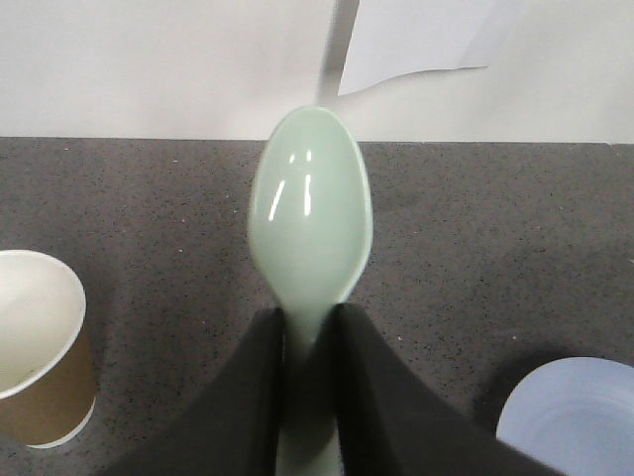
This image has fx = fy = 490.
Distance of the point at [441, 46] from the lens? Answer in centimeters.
The depth is 47.6cm.

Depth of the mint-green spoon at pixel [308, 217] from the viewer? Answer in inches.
The camera is 4.8in from the mint-green spoon at pixel [308, 217].

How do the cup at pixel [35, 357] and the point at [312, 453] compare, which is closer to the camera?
Pretty sure it's the point at [312, 453].

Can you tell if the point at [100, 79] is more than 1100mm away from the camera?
No.

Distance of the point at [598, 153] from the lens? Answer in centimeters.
About 64.3cm.

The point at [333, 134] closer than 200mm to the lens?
Yes.

